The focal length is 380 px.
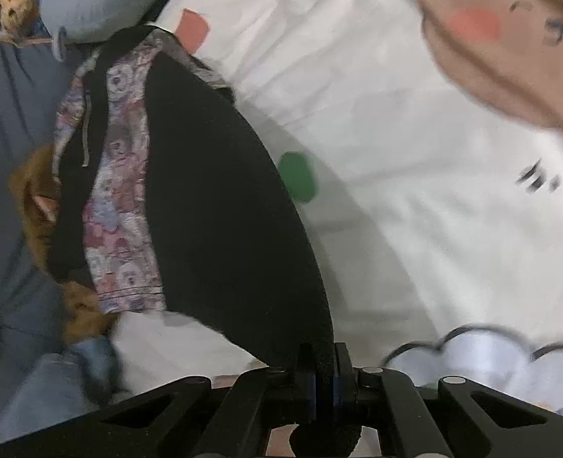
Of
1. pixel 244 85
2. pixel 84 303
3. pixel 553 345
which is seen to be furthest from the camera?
pixel 84 303

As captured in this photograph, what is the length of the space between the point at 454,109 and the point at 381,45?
9.0cm

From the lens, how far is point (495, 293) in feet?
0.602

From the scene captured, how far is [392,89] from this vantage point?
0.846ft

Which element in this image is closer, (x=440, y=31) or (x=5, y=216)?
(x=440, y=31)

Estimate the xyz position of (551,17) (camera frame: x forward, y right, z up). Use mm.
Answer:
(174, 170, 147)

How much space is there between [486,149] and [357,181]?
0.314 feet

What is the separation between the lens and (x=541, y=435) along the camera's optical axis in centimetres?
5.4

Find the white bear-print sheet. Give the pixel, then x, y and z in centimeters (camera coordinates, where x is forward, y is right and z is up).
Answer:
(430, 173), at (22.7, 9.4, 3.7)

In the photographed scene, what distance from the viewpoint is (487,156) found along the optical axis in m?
0.201

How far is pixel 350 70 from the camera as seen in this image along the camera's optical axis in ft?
0.946

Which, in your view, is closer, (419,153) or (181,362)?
(419,153)

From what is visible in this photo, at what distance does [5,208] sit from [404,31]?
0.603 m

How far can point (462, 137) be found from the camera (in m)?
0.214

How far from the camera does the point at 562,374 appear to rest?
146mm

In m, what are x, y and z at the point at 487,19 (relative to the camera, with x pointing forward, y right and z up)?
(0.207, 0.137, 0.151)

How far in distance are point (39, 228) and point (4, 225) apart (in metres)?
0.126

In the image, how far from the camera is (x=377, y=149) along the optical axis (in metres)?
0.260

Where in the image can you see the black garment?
[222, 204]
